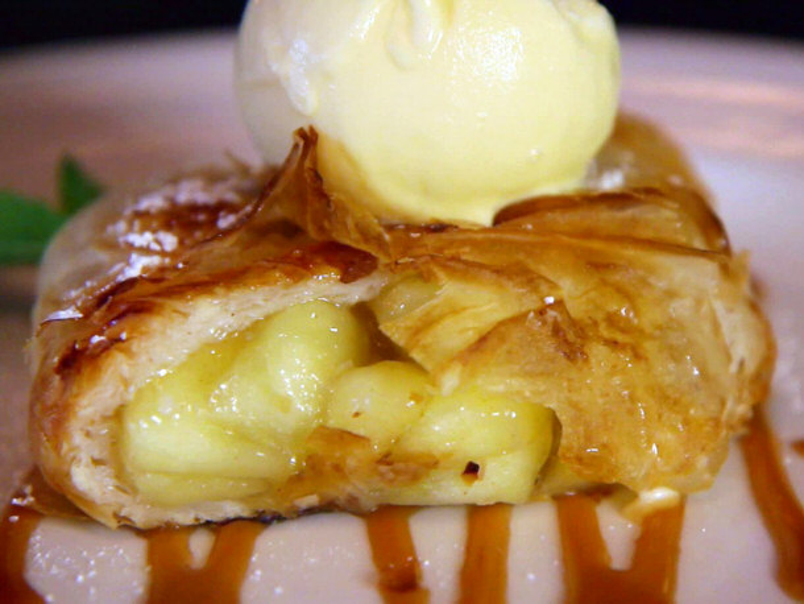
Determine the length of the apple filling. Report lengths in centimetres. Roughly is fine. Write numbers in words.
six centimetres
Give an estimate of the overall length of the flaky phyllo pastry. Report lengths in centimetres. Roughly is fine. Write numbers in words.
ten centimetres
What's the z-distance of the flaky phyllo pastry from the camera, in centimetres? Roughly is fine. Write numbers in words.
nineteen centimetres
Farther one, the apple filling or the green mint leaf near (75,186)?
the green mint leaf
